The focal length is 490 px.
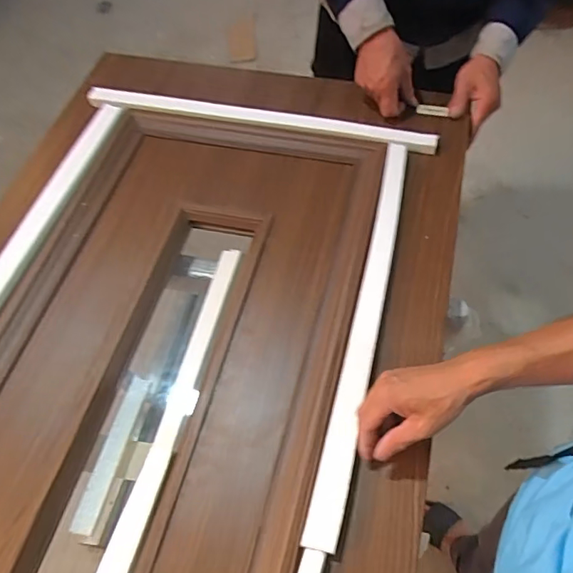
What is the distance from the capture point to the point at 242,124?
0.83 metres

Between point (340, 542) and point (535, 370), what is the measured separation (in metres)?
0.27

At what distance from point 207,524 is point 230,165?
52.2 cm

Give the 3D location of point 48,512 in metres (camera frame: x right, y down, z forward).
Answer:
(-0.261, 0.252, 0.559)

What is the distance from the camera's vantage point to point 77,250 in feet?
2.36

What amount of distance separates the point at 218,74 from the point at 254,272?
1.441ft

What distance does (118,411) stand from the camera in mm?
632

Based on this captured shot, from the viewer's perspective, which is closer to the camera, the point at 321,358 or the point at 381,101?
the point at 321,358

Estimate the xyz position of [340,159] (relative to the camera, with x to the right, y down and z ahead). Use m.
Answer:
(0.089, -0.200, 0.789)

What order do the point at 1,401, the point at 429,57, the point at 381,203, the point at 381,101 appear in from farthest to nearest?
the point at 429,57, the point at 381,101, the point at 381,203, the point at 1,401

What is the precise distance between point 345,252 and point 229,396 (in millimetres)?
258

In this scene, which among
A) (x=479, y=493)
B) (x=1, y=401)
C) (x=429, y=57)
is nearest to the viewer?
(x=1, y=401)

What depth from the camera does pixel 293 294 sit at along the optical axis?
668 mm

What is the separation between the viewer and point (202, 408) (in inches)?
23.18

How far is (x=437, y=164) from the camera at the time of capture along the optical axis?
0.77 m

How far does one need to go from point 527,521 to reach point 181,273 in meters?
0.57

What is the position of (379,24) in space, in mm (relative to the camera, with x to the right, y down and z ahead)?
(146, -398, 765)

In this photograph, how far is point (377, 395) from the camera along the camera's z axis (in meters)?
0.49

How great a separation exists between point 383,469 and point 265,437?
0.459 ft

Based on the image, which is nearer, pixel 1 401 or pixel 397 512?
pixel 397 512

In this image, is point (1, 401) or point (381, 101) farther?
point (381, 101)

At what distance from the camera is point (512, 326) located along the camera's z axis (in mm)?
1566

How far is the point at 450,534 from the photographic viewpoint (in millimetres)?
1195
